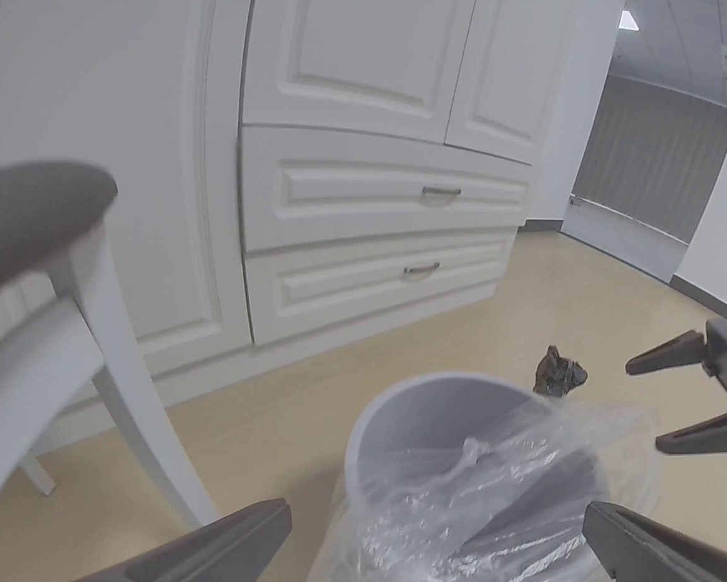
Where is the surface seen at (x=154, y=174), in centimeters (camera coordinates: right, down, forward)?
(-27.7, -15.7, 39.9)

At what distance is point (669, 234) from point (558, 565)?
21.137ft

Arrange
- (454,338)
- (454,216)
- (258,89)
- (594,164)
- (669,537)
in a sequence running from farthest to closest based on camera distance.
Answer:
(594,164), (454,338), (454,216), (258,89), (669,537)

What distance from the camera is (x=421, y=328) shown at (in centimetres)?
84.4

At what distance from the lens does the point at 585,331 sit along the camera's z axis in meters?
0.905

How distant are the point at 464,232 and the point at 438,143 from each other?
24.7 centimetres

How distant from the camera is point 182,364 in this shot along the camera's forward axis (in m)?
0.527

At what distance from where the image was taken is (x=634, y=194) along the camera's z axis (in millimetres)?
4502

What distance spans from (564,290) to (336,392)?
1.077 m

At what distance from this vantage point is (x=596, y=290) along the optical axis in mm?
1251

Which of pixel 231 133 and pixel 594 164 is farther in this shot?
pixel 594 164

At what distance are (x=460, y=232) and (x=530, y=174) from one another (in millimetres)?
294

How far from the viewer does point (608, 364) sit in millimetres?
749

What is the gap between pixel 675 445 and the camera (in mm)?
124

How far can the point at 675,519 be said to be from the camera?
0.316m

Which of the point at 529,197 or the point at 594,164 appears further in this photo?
the point at 594,164

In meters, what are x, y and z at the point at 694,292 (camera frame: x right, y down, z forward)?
(2.048, -0.085, 1.397)

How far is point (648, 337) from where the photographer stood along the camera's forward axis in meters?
0.917

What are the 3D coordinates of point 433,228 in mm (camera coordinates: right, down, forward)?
(150, -140, 710)

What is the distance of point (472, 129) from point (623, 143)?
618.6 centimetres

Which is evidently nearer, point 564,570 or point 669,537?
point 669,537

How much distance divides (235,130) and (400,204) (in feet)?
1.065

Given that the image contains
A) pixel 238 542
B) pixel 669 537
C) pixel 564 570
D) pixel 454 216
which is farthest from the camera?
pixel 454 216
